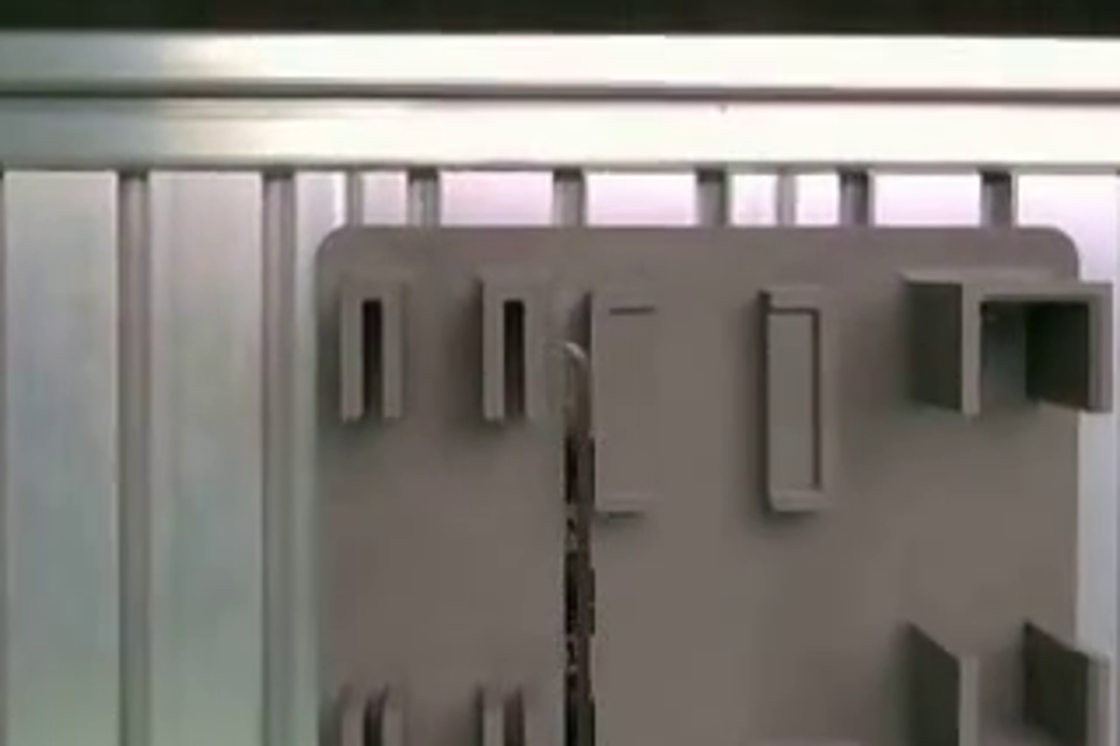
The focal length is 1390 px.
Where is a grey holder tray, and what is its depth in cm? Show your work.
Location: (834, 488)
Opposite edges: (327, 605), (1072, 605)
Apparent span = 1072 - 327 = 745 px
Physical span ≈ 20.3 cm
Depth = focal length × physical span / apparent span = 1390 × 20.3 / 745 = 37.9 cm
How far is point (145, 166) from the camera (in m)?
0.377
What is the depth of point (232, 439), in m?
0.379
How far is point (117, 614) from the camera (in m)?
0.379
